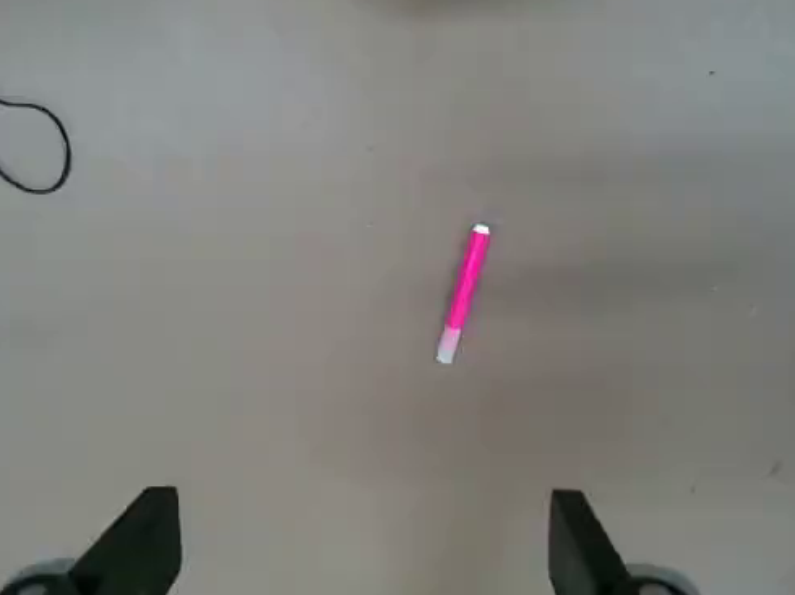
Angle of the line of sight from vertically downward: 15 degrees
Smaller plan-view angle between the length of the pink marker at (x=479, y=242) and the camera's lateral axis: 75 degrees
